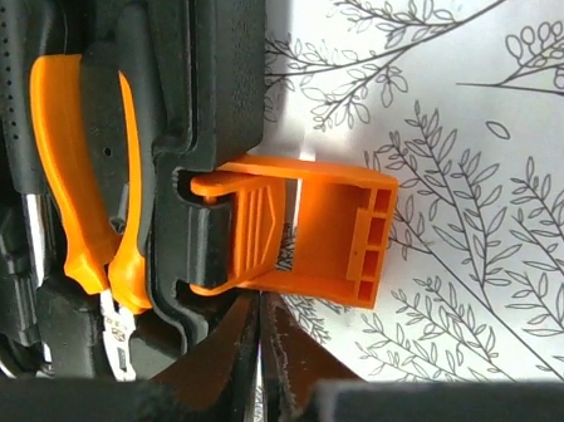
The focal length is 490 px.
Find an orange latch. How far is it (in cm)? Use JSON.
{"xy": [348, 202], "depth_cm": 12.8}
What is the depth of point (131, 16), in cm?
11.1
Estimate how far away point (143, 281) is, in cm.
13.7
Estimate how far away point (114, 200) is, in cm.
14.1
